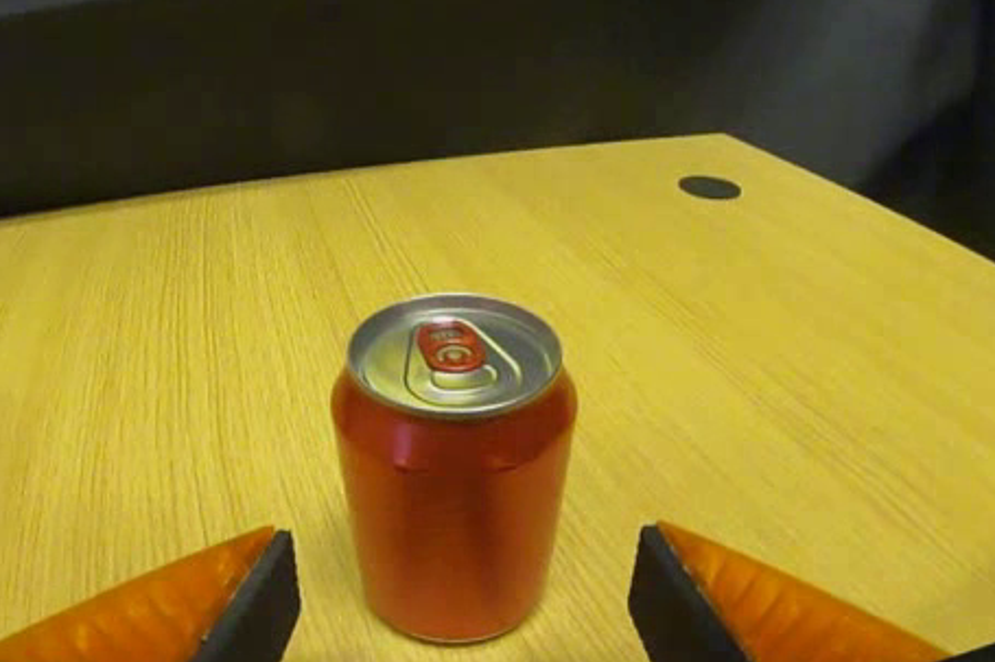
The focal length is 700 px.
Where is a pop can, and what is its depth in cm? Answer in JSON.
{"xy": [453, 468], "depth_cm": 15.1}
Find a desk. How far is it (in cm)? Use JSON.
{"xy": [941, 403], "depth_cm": 29.6}
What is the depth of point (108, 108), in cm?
45.6
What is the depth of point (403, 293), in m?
0.394
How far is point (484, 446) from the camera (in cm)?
15.1
